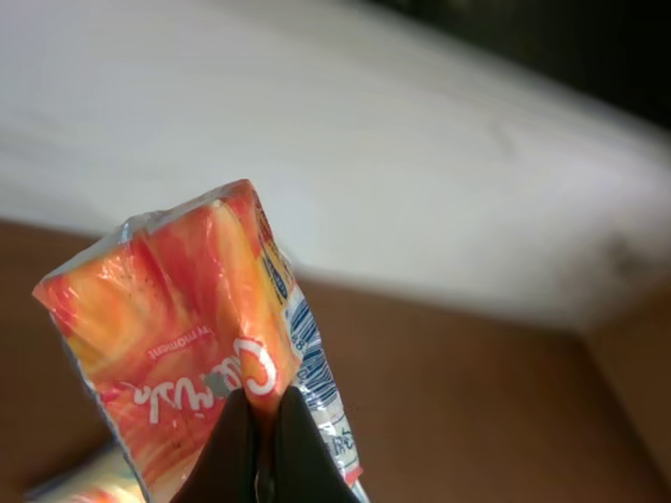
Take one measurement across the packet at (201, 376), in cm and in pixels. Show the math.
True span: about 5.3 cm
Opposite edges: (109, 420), (314, 324)
Span in pixels = sqrt((314 - 109)^2 + (420 - 324)^2) = 226 px
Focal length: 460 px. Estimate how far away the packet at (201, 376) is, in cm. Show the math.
Depth = focal length * true span / span in pixels = 460 * 5.3 / 226 = 10.8 cm
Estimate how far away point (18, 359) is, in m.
0.500
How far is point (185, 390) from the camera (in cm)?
9.9
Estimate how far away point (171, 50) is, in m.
0.451
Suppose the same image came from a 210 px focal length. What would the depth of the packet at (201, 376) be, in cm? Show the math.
Depth = focal length * true span / span in pixels = 210 * 5.3 / 226 = 4.9 cm
